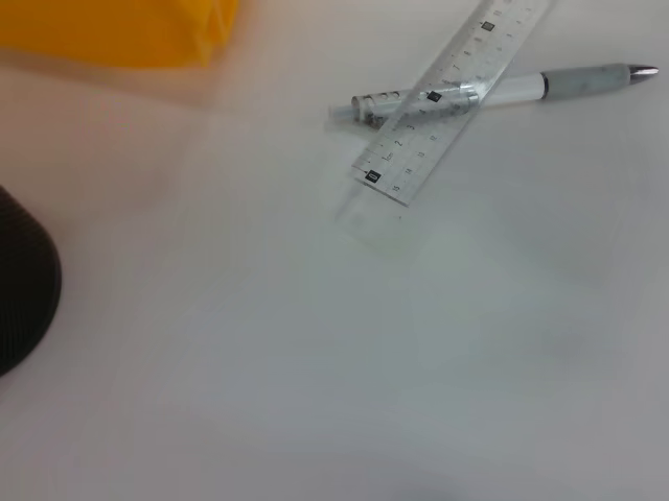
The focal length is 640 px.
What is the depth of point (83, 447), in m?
0.232
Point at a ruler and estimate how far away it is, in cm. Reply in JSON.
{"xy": [416, 136], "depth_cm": 28.0}
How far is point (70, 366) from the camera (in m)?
0.241
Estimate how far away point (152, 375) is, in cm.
24.1
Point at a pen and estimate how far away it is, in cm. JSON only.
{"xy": [558, 84], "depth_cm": 28.4}
